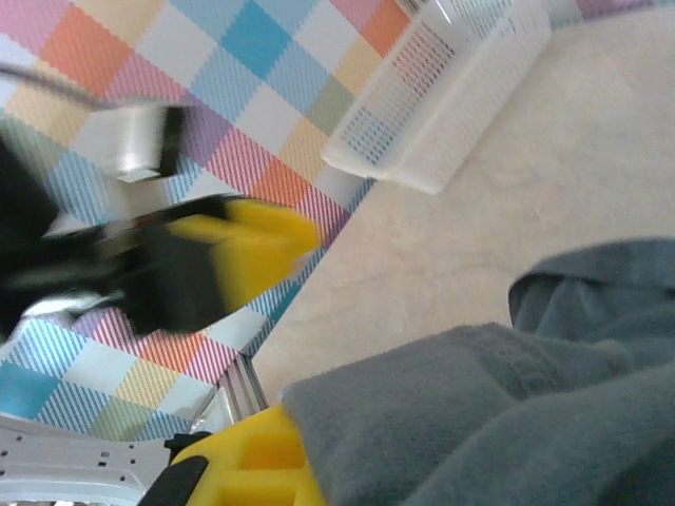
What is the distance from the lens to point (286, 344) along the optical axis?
0.693m

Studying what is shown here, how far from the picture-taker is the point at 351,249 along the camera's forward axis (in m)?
0.689

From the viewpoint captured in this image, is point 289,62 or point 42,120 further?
point 289,62

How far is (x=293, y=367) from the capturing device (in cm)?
64.1

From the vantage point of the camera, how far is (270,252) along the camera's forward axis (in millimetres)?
206

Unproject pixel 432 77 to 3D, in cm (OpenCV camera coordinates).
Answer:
(17.8, -31.5, 73.3)

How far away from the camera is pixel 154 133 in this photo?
0.696ft

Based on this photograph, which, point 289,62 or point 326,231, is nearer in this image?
point 289,62

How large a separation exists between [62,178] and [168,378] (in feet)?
1.275

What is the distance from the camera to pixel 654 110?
0.401 meters

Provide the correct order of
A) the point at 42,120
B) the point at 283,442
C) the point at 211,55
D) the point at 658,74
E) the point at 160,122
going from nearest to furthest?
the point at 283,442 < the point at 160,122 < the point at 658,74 < the point at 42,120 < the point at 211,55

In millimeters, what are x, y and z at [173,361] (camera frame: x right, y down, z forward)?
(-291, 195, 756)

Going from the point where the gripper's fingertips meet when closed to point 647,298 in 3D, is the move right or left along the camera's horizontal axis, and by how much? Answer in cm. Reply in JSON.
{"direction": "right", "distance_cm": 24.1}

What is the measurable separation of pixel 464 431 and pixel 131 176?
207 millimetres

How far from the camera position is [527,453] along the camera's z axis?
6.1 centimetres

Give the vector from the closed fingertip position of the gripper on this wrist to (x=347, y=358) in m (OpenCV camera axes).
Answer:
(0.018, 0.105, 0.463)

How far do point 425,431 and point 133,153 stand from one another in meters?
0.201

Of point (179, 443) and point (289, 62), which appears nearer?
point (179, 443)

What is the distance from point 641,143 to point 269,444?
0.465m

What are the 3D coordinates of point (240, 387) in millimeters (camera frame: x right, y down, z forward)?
(-161, 234, 728)

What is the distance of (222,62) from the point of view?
0.642 m

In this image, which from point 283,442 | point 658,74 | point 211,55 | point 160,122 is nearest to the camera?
point 283,442

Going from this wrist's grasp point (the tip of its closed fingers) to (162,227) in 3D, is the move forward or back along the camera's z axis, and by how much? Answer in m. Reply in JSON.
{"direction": "forward", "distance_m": 0.109}

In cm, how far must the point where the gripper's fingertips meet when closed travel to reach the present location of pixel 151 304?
15.7

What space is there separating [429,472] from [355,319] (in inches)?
20.83

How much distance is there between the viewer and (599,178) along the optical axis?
1.339 ft

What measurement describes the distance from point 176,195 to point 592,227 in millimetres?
580
